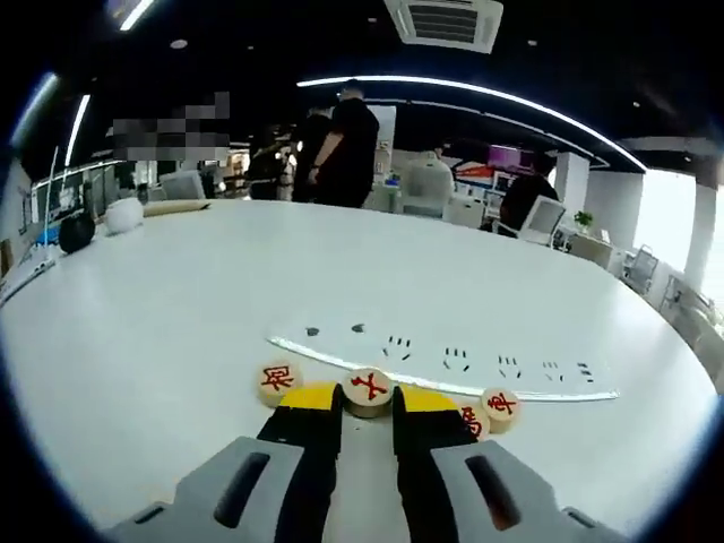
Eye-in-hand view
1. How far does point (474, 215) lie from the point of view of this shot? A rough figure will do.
About 246 cm from the camera.
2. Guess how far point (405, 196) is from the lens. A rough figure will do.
Around 223 cm.
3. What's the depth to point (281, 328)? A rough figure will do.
About 17 cm.
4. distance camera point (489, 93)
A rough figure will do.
Looks like 253 cm.
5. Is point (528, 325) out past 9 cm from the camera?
Yes
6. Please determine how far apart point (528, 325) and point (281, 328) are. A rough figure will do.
Straight line: 22 cm.
